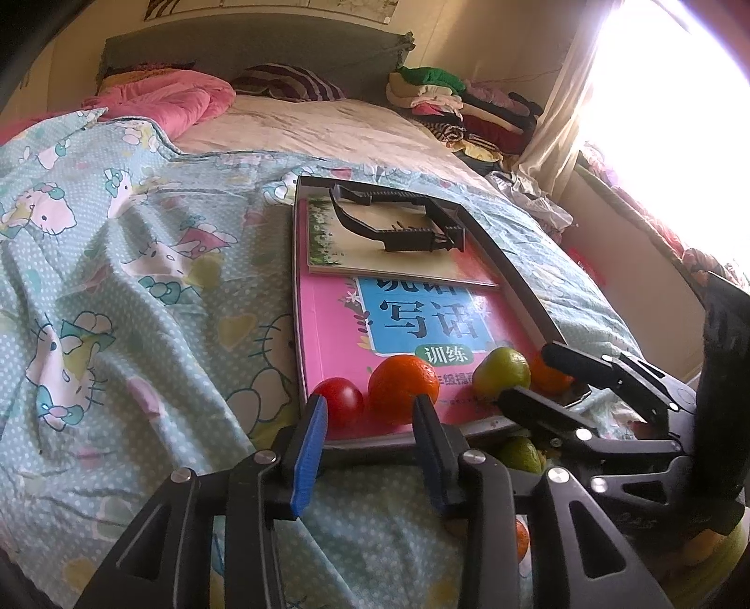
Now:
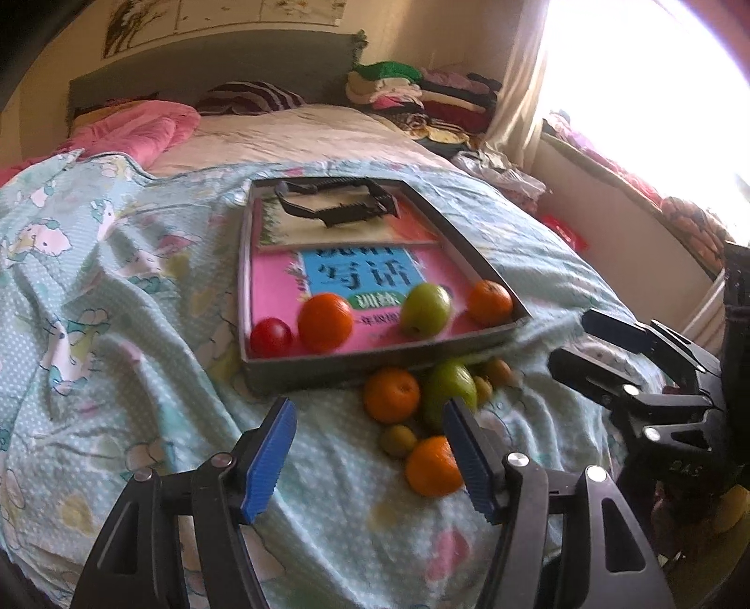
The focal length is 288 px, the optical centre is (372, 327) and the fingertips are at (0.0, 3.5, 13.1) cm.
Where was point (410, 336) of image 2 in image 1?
[486, 407]
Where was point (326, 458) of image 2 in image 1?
[393, 543]
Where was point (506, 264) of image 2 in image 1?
[560, 319]
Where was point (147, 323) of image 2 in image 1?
[166, 357]
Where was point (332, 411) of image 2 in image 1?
[401, 490]
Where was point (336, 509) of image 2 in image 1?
[399, 592]
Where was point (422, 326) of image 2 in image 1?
[502, 400]
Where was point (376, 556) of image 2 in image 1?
out of view
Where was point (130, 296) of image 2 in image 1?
[141, 309]
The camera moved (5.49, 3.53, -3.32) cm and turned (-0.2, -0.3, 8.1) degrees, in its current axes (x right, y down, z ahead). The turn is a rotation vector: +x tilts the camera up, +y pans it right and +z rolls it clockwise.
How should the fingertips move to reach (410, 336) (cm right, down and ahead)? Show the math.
Same point in image 1: (486, 407)
Lens distortion: too large to triangulate
Depth by eye: about 21.1 cm
Right of the camera = (x - centre x) * depth / focal length = (410 - 372) * 21.1 / 288 = 2.8 cm
Down from the camera = (y - centre y) * depth / focal length = (336 - 327) * 21.1 / 288 = 0.7 cm
Offset = (right, down, depth) - fingertips = (2.8, 0.7, 21.1) - (0.0, 3.5, 13.1) = (2.8, -2.8, 8.0) cm
Is that point where the fingertips would close? no
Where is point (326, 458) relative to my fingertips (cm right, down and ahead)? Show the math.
Same point in image 1: (393, 543)
Lens distortion: too large to triangulate
Depth by eye: about 15.4 cm
Right of the camera: about -2.7 cm
Down from the camera: about 7.6 cm
Offset = (right, down, depth) - fingertips = (-2.7, 7.6, 15.4) - (0.0, 3.5, 13.1) = (-2.7, 4.1, 2.3) cm
Is that point where the fingertips would close? no
